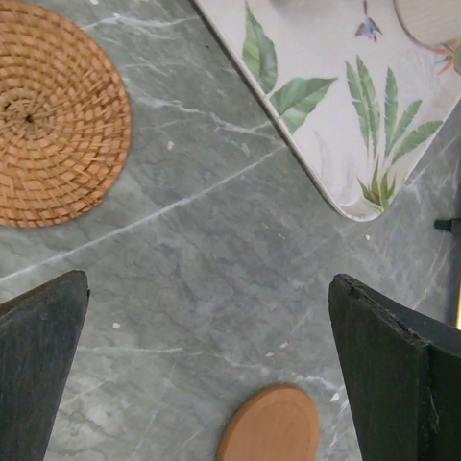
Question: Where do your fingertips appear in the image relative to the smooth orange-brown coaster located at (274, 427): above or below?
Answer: above

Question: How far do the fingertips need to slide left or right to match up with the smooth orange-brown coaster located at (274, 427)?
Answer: 1.6 in to the right

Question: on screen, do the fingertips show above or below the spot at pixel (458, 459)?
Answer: above

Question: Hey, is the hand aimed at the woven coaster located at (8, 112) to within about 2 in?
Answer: no

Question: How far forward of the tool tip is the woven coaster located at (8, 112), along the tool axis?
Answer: 3.3 in

